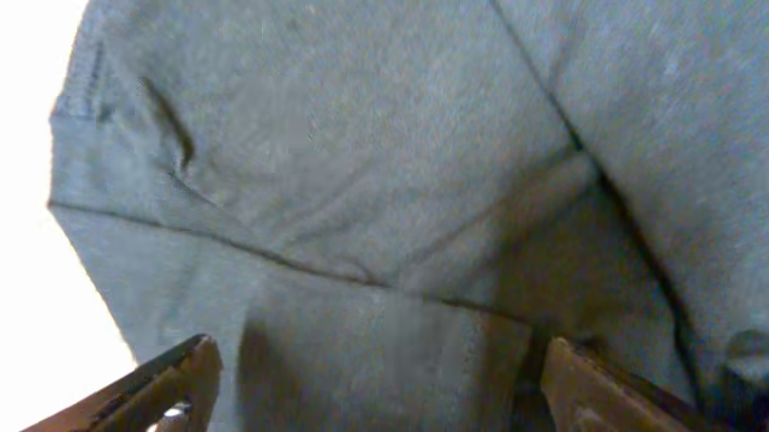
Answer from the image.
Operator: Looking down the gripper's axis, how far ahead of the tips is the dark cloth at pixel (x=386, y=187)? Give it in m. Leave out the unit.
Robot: 0.031
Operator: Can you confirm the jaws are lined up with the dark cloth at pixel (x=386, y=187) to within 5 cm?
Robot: Yep.
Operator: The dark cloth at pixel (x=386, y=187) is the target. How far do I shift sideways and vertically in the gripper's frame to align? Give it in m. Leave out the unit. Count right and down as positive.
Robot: (0.001, -0.032)
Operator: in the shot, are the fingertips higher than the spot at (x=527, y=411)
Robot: Yep.
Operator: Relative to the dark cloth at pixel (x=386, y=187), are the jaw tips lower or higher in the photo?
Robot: Lower.
